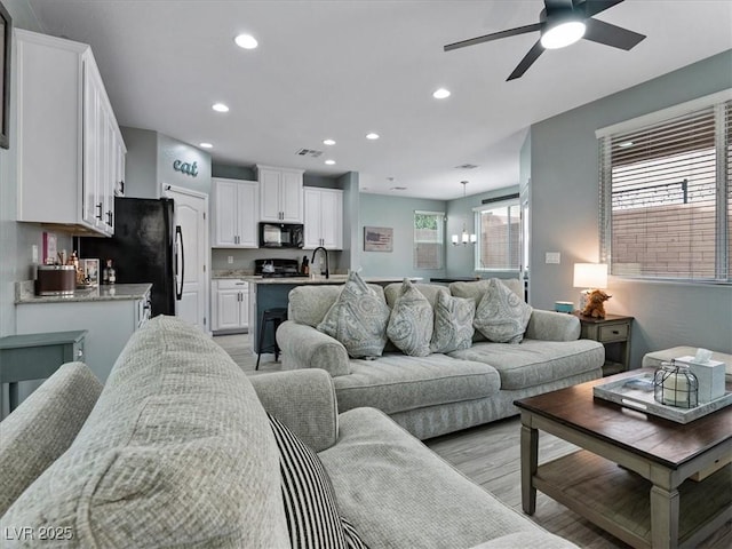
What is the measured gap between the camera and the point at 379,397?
2125 millimetres

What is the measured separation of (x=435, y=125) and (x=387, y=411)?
3.48 metres

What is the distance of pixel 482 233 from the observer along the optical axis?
8.51 meters

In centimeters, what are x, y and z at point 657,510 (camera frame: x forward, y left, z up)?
(131, -99, -81)

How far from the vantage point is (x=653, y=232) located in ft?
11.1

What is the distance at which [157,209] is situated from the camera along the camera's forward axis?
3.70 metres

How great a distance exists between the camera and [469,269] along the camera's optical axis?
8758 millimetres

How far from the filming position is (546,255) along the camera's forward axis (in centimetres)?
434

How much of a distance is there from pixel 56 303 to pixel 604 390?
3.04 m

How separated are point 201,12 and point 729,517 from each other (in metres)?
3.81

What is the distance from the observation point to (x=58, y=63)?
2.35 m

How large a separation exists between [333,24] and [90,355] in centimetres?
268

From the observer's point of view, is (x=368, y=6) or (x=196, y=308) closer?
(x=368, y=6)

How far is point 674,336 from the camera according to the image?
323cm

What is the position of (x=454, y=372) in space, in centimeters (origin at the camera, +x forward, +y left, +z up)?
(236, -54, -60)

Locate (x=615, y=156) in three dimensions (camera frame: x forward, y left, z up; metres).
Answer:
(3.66, -2.39, 1.13)

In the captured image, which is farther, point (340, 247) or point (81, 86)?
point (340, 247)

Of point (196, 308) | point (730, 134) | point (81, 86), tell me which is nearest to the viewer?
point (81, 86)

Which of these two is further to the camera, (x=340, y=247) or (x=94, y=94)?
(x=340, y=247)

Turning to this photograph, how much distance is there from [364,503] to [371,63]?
3.12 m

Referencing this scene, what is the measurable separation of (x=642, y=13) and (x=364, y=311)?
105 inches

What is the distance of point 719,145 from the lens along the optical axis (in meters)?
2.95

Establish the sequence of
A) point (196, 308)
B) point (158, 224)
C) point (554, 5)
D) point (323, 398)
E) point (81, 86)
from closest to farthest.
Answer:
point (323, 398), point (554, 5), point (81, 86), point (158, 224), point (196, 308)
